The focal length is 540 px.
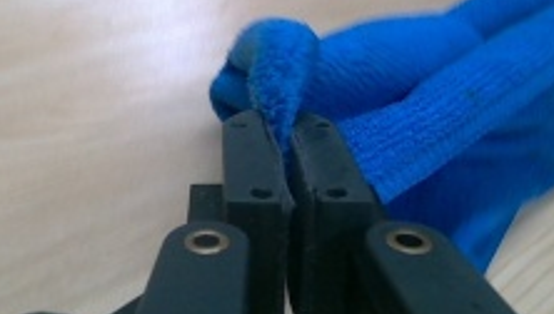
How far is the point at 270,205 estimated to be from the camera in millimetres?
78

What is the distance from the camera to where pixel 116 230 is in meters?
0.19

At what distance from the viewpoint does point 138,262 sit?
184 mm

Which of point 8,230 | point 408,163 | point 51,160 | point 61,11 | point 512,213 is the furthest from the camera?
point 61,11

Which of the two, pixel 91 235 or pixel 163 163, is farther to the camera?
pixel 163 163

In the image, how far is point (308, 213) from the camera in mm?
81

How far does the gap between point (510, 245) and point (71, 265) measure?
0.544 feet

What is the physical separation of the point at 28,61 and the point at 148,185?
0.09 meters

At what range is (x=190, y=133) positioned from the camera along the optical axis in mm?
230

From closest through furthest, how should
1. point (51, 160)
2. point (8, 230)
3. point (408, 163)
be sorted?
point (408, 163)
point (8, 230)
point (51, 160)

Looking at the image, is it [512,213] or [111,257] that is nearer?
[111,257]

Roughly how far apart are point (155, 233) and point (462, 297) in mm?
146

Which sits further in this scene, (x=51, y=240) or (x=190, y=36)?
(x=190, y=36)

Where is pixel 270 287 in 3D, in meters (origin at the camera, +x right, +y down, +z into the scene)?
(-0.001, 0.019, 0.080)

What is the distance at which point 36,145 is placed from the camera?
0.682ft

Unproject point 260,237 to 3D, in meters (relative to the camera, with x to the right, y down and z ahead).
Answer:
(-0.003, 0.012, 0.079)

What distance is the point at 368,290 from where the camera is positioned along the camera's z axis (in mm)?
73

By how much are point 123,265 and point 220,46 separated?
0.14 metres

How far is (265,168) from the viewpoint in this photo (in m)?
0.09

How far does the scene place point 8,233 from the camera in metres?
0.18

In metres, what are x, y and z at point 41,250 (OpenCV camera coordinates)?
(-0.080, 0.032, 0.179)

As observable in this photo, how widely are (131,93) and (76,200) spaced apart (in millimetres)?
64
